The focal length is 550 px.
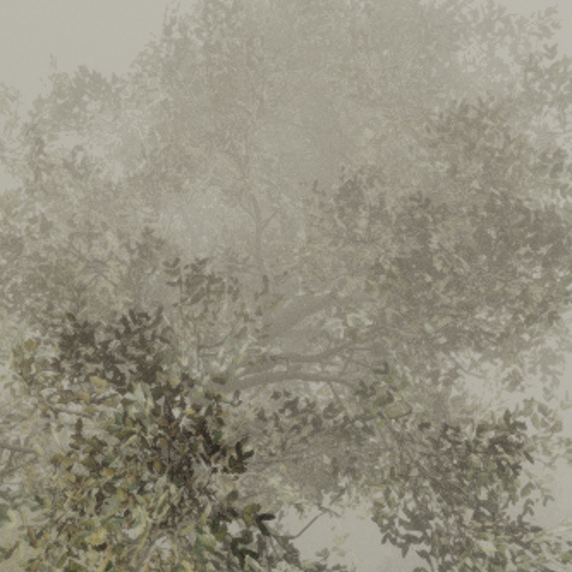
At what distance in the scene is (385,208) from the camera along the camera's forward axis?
883 centimetres

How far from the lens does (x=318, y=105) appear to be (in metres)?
12.0

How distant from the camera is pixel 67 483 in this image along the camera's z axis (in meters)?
5.85

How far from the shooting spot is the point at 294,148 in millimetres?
12963

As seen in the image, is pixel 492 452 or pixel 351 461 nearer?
pixel 492 452

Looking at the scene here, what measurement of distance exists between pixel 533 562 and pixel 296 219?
791 centimetres

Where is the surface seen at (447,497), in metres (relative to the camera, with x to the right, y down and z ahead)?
(2.32, 3.01, 7.75)

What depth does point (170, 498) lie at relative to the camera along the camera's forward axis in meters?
5.36

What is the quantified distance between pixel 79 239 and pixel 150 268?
7.45 meters

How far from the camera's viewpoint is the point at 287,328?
37.3 ft

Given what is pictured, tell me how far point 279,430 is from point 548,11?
894cm

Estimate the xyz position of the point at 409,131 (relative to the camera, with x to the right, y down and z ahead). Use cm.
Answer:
(212, -265, 934)

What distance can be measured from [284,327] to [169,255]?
314cm

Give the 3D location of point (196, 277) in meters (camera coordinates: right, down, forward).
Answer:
(-1.25, -0.13, 7.79)

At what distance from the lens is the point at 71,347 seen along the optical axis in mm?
6663

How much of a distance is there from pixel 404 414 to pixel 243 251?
7767 mm

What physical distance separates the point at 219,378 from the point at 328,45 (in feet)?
24.7

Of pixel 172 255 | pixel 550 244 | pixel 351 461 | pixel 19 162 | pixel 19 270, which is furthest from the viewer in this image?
pixel 172 255

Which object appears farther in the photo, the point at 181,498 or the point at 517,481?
the point at 517,481

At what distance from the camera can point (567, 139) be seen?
11395 mm

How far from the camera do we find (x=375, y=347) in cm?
1038

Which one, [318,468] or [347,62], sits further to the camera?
[318,468]

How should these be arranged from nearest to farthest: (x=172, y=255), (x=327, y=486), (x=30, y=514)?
(x=327, y=486), (x=172, y=255), (x=30, y=514)
